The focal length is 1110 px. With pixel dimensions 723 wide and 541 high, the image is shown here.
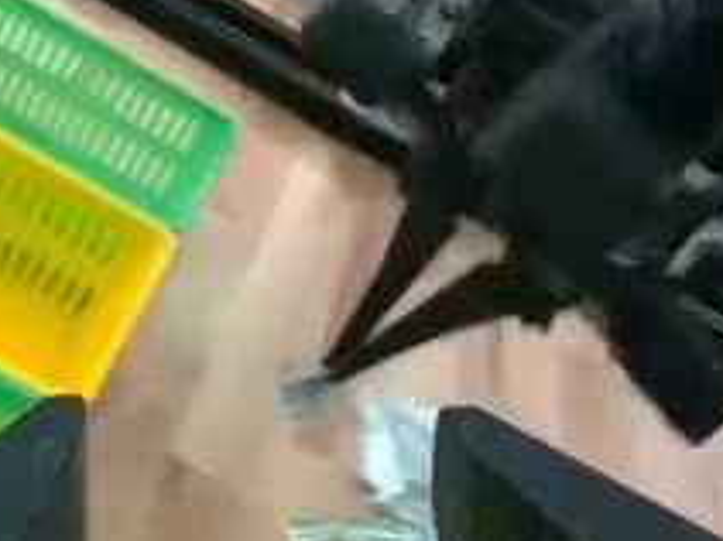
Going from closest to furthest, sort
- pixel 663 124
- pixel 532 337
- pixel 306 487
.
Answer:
pixel 663 124, pixel 306 487, pixel 532 337

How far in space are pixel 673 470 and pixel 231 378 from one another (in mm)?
259

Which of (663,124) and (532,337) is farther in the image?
(532,337)

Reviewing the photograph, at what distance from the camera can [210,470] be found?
0.415 meters

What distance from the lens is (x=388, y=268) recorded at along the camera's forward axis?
39.3 cm

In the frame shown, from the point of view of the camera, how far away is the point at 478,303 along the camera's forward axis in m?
0.379

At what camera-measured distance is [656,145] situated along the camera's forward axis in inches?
13.38

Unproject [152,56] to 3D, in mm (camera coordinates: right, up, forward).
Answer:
(-124, 127, 645)

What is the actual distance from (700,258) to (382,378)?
283 millimetres

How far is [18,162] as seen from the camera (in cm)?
40.0

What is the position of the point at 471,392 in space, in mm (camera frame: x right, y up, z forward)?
(50, -58, 552)

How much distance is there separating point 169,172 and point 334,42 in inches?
6.70

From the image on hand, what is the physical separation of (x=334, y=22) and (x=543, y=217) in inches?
3.86

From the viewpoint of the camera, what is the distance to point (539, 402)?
581mm

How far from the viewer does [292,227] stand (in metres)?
0.581

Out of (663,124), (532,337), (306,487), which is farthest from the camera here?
(532,337)

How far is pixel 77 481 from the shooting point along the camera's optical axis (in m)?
0.088

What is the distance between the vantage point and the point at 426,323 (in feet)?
1.283

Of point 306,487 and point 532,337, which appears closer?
point 306,487

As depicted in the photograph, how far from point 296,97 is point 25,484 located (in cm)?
61.4

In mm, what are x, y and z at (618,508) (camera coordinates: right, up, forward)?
(18, -17, 86)

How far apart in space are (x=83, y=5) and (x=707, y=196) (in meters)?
0.425
